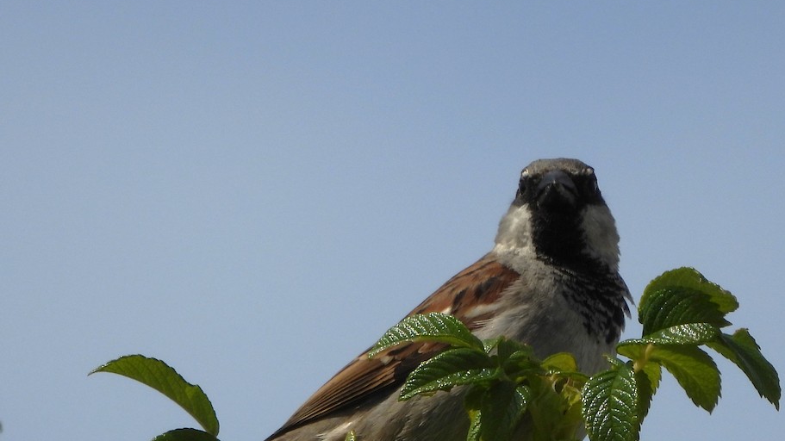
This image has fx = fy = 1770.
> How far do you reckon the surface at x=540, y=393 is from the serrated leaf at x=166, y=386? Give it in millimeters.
The actual distance between the surface at x=540, y=393 and the serrated leaf at x=166, y=386 is close to 94 mm.
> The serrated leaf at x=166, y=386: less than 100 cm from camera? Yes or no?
Yes
